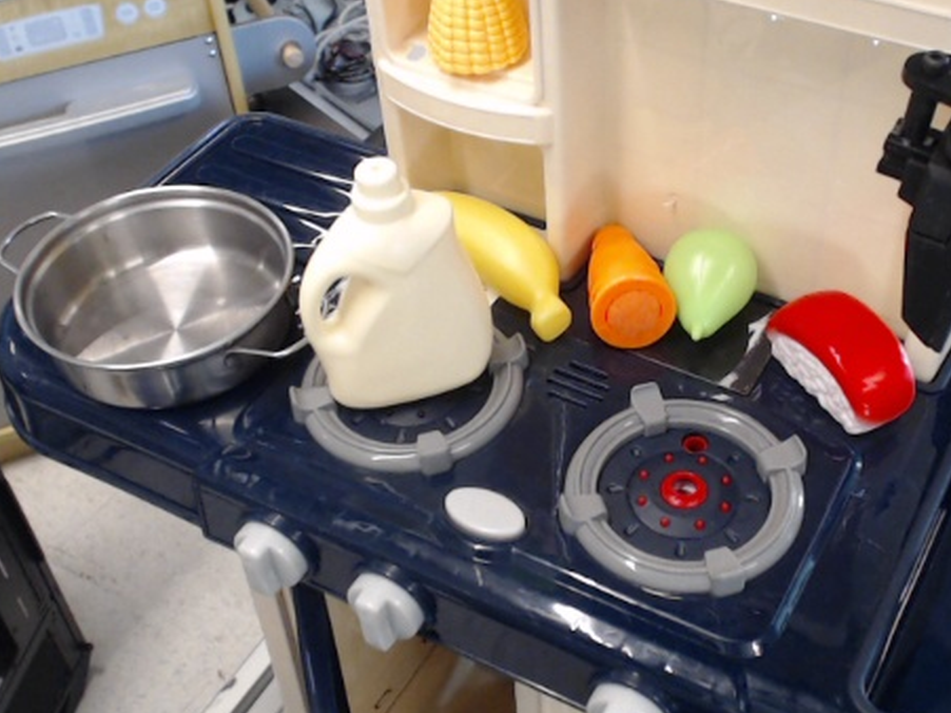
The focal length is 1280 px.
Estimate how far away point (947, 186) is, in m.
0.275
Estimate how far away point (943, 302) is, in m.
0.298
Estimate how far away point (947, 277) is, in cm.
29.2
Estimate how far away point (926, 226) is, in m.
0.285
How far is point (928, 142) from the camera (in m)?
0.287
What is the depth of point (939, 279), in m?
0.294
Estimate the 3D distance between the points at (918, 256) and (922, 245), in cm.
0.3
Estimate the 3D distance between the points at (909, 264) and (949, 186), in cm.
2.5
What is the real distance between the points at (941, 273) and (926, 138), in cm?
3.1
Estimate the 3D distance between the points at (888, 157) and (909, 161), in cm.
0.5
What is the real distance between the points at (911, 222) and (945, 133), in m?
0.021
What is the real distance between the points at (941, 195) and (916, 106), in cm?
2.0
